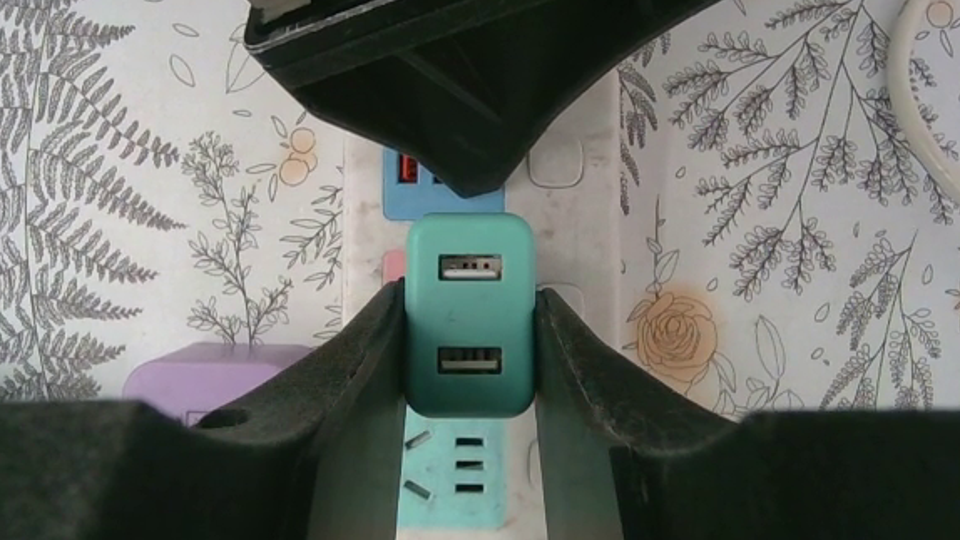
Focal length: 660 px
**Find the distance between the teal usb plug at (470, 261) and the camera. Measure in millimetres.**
I'd estimate 130 millimetres.

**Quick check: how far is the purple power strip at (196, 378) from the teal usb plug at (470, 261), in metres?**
I get 0.096 metres.

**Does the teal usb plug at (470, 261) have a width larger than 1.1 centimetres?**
yes

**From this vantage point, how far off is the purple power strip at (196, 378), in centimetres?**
Depth: 17.9 centimetres.

